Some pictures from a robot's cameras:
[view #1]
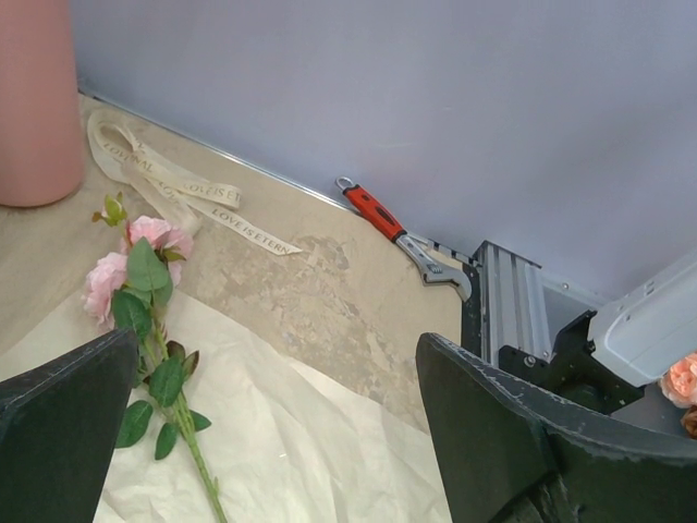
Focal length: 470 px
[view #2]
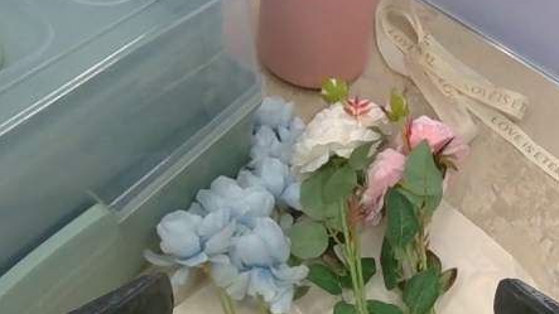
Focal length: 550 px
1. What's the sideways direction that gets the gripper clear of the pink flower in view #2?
left
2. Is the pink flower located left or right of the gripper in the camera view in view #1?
left
